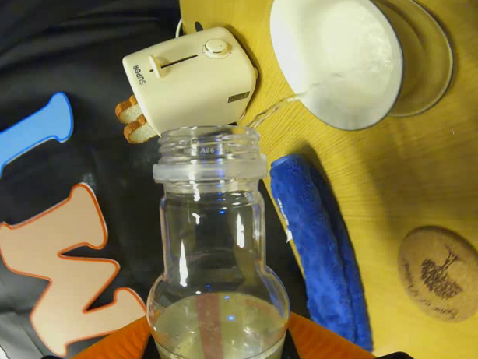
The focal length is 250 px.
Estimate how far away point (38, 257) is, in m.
0.492
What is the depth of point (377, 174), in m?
0.190
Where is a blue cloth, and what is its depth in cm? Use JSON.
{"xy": [300, 189], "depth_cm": 29.4}
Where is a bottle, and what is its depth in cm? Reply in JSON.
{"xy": [217, 302], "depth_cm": 8.4}
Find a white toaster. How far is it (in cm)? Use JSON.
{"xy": [193, 72], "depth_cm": 29.0}
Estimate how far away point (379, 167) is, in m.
0.182
